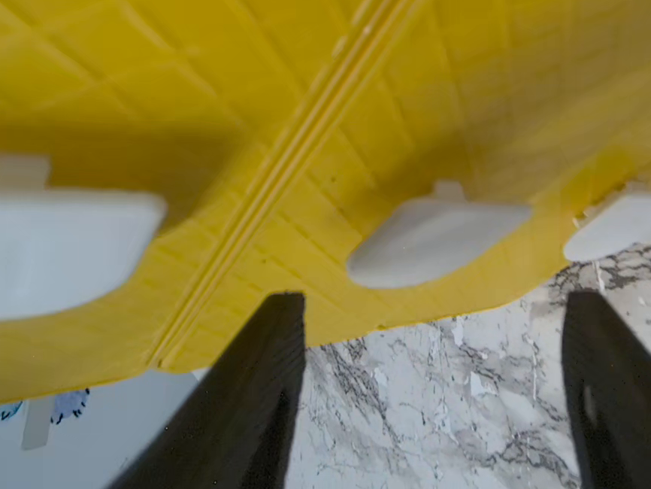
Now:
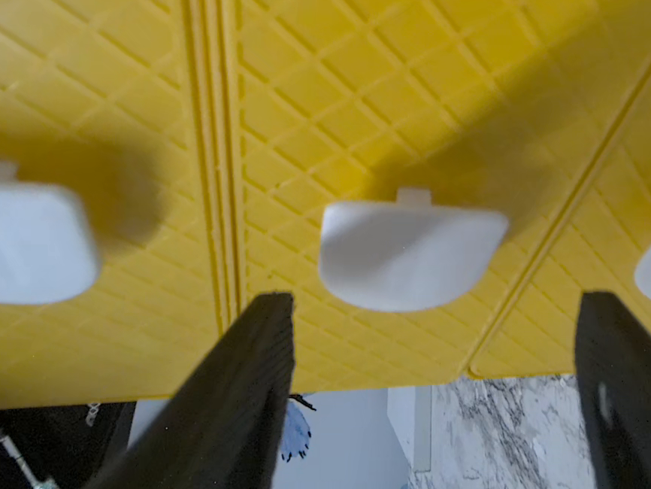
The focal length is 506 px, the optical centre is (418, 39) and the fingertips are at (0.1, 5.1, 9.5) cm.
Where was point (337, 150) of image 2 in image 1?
[410, 148]
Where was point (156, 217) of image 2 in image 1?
[190, 212]
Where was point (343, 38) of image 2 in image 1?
[486, 61]
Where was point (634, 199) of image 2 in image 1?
[577, 185]
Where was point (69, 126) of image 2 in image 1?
[154, 122]
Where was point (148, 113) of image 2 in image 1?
[256, 113]
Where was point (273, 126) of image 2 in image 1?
[368, 128]
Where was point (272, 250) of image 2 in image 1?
[284, 237]
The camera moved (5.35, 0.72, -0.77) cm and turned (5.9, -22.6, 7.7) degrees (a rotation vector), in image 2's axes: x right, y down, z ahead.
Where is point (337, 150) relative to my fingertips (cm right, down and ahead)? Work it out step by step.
Same point in image 1: (410, 148)
Lens distortion: small
With the camera's turn undone = (410, 148) rotated by (-5.9, 22.6, -7.7) degrees = (643, 202)
Parallax in x = 643 - 337 = 306 px
Pixels from centre = 643 - 418 = 225 px
Depth = (focal length · move right - pixels from centre · move ahead) / parallax = (506 · 5.35 - 225 · (-0.77)) / 306 = (2707.1 - (-173.25)) / 306 = 2880.35 / 306 = 9.4 cm
Right of the camera ≈ -1.5 cm
Down from the camera ≈ 1.9 cm
Offset = (right, down, depth) - fingertips = (-1.5, 1.9, 9.4) - (0.1, 5.1, 9.5) = (-1.6, -3.2, -0.1) cm
Would closing now pinch that exact spot? no
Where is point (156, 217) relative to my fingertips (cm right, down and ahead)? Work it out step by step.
Same point in image 1: (190, 212)
Lens distortion: small
With the camera's turn undone = (190, 212) rotated by (-5.9, 22.6, -7.7) degrees = (425, 271)
Parallax in x = 425 - 156 = 269 px
Pixels from centre = 425 - 418 = 7 px
Depth = (focal length · move right - pixels from centre · move ahead) / parallax = (506 · 5.35 - 7 · (-0.77)) / 269 = (2707.1 - (-5.39)) / 269 = 2712.49 / 269 = 10.1 cm
Right of the camera ≈ -5.3 cm
Down from the camera ≈ 3.3 cm
Offset = (right, down, depth) - fingertips = (-5.3, 3.3, 10.1) - (0.1, 5.1, 9.5) = (-5.4, -1.8, 0.6) cm
Would closing now pinch that exact spot? no
